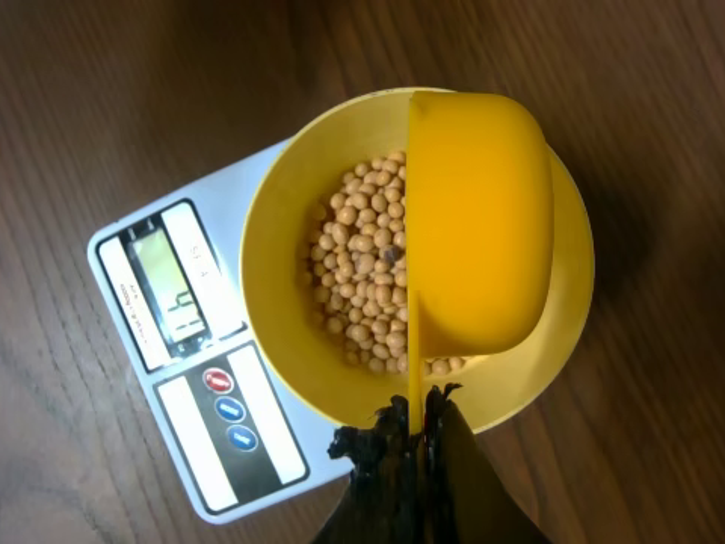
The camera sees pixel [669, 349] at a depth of 9.1 inches.
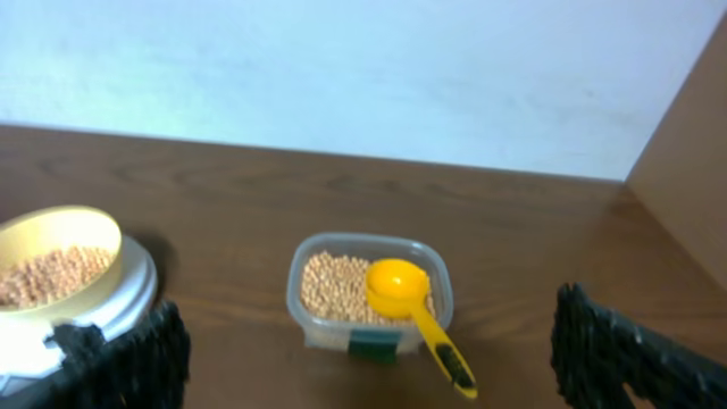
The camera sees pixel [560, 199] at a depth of 25.4 inches.
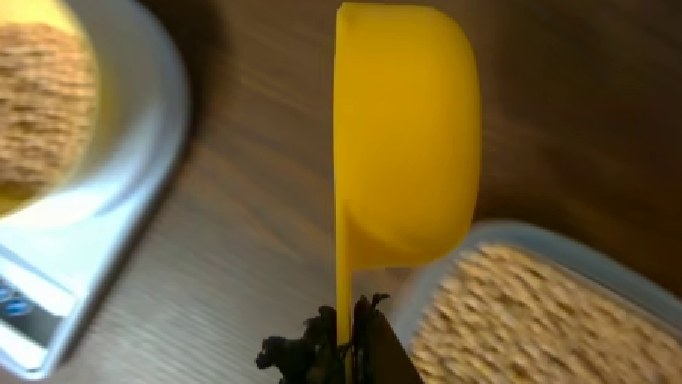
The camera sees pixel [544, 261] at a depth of 9.2 inches.
